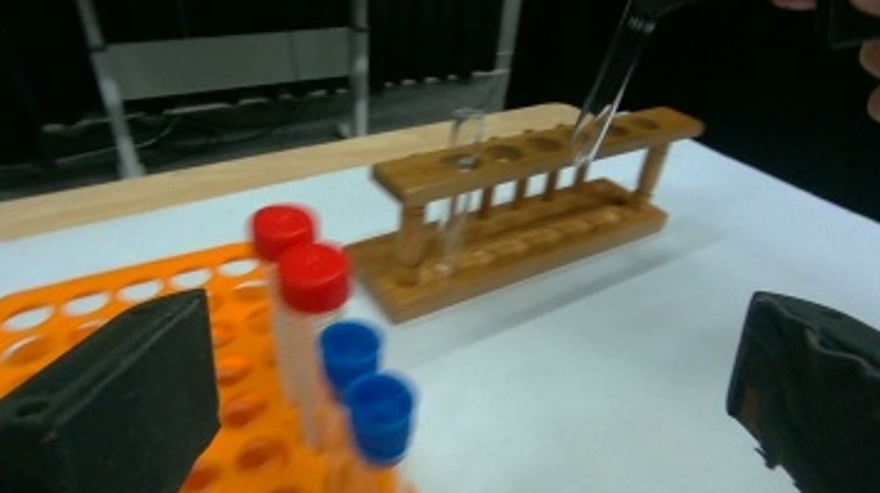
Actual length of the blue cap at (380, 397), please. Answer in millimetres. Use a full sentence.
=> The length of the blue cap at (380, 397) is about 21 mm.
What's the camera depth reading for the end red-capped tube at (312, 262)? Answer in millimetres. Use a full sentence.
=> The photo places the end red-capped tube at (312, 262) at a depth of 148 mm.
Please work out how wide the end red-capped tube at (312, 262) is. Answer in millimetres. Use a full sentence.
=> The end red-capped tube at (312, 262) is approximately 18 mm in width.
the blue cap at (380, 397) how wide
Answer in millimetres. Use a full sentence.
=> The real width of the blue cap at (380, 397) is roughly 13 mm.
